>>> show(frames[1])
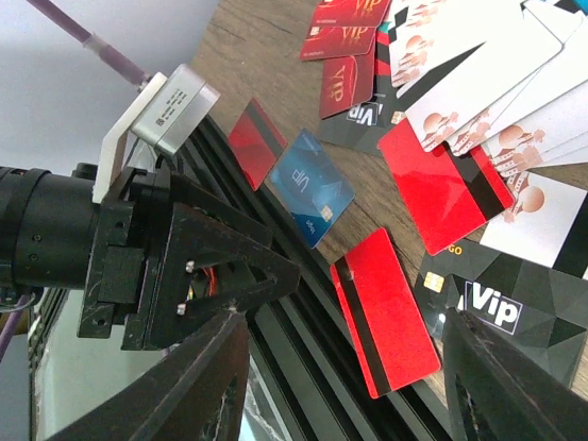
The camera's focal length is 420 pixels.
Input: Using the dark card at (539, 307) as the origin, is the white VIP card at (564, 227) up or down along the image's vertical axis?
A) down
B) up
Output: B)
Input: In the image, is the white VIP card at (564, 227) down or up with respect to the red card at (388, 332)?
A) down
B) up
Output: B)
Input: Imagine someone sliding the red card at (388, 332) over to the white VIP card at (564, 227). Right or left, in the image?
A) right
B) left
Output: A)
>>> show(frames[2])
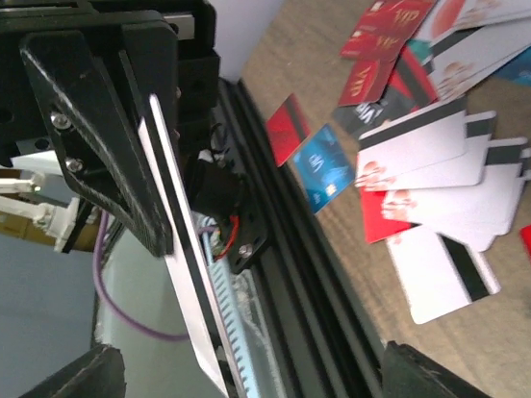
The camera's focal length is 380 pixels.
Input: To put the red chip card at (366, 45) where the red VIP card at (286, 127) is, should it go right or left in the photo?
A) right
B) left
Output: B)
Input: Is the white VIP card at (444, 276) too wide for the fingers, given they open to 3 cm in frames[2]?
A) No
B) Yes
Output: B)
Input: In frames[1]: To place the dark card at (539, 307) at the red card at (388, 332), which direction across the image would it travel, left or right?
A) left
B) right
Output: A)
